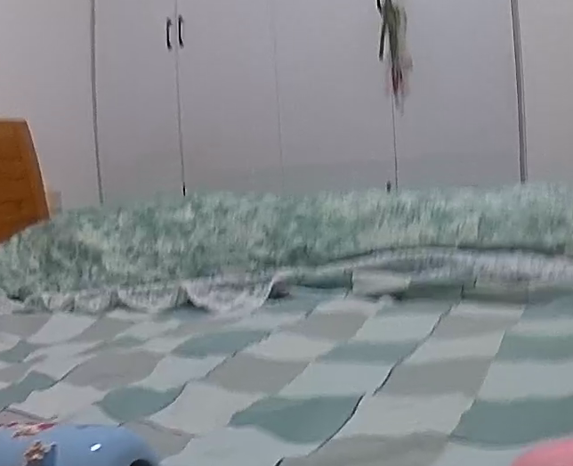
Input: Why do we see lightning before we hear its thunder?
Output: Light travels through air much faster than sound does.
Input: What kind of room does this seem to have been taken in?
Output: It looks like a bedroom.
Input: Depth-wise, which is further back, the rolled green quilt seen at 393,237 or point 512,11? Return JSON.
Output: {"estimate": "point 512,11"}
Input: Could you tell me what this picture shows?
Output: It shows a bed with checkered bedding and a bunched-up green patterned cover across it, in front of pale cabinet doors with dark handles.
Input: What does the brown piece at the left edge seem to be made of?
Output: It seems to be made of wood.
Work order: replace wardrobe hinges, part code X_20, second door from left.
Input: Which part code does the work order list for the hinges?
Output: X_20
